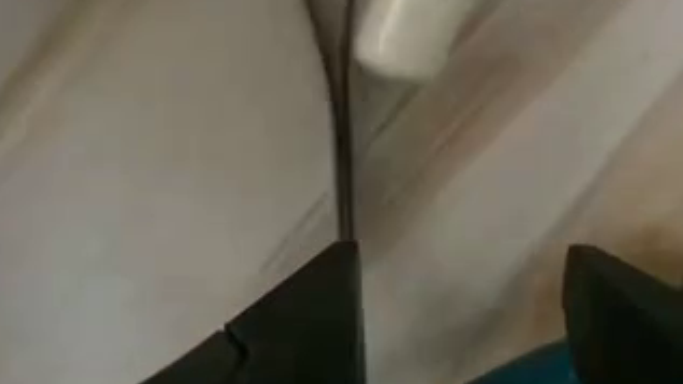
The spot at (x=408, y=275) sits 156 mm from the camera.
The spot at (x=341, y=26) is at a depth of 131 mm.
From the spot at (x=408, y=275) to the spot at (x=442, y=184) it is 23 mm.
